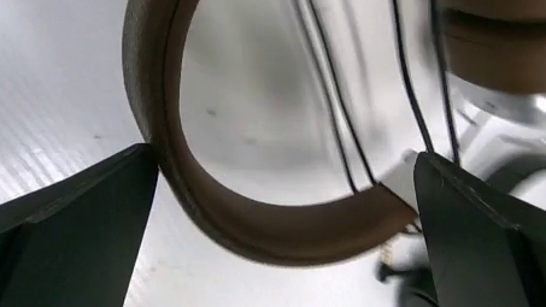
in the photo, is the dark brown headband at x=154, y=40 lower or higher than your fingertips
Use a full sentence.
In the photo, the dark brown headband at x=154, y=40 appears higher than the fingertips.
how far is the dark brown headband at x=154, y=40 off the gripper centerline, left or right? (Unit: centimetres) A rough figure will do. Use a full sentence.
The left/right displacement of the dark brown headband at x=154, y=40 relative to the tool tip is 3 centimetres to the left.
